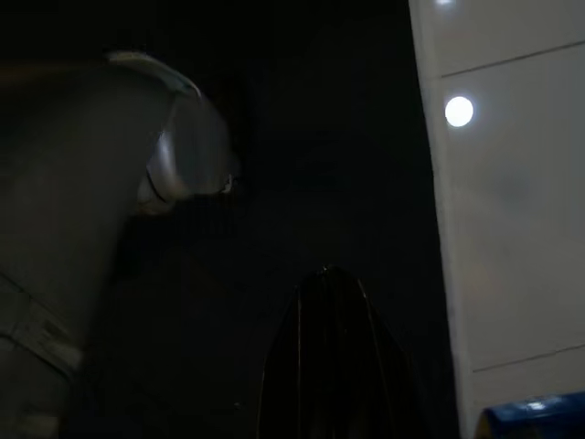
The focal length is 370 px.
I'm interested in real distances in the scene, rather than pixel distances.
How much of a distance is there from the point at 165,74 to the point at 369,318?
0.739ft

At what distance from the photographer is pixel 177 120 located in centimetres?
23.9

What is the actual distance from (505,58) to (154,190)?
599 millimetres

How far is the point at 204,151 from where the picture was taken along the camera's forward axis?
0.846 ft

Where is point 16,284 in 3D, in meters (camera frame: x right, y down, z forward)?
(-0.083, 0.021, 0.109)

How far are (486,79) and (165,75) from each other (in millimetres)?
550

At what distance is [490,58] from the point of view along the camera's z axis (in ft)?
1.94

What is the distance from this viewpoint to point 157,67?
24.3 centimetres

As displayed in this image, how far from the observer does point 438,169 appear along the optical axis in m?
0.63

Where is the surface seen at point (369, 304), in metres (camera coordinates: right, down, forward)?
(0.018, 0.021, 0.087)

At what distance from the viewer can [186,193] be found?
25.5cm

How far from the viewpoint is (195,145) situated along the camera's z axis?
0.822 ft

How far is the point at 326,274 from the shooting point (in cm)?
9.6

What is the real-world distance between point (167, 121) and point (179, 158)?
0.03 meters

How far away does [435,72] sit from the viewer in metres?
0.59

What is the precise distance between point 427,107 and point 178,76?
0.47 m

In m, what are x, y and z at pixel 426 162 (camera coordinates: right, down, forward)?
(0.224, -0.087, 0.628)

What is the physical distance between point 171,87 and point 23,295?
17.1 centimetres
